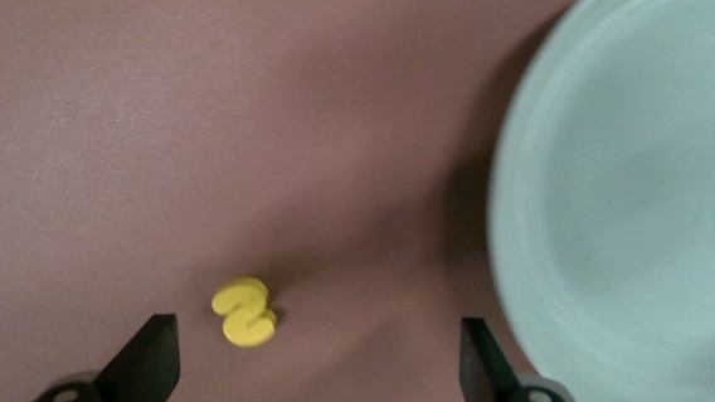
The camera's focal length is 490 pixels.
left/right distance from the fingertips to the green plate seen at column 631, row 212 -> 11.8 centimeters right
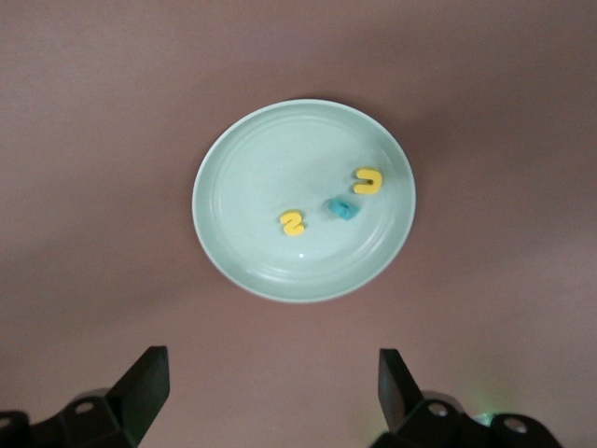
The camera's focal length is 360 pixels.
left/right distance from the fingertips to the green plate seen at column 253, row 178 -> 3.0 centimeters left
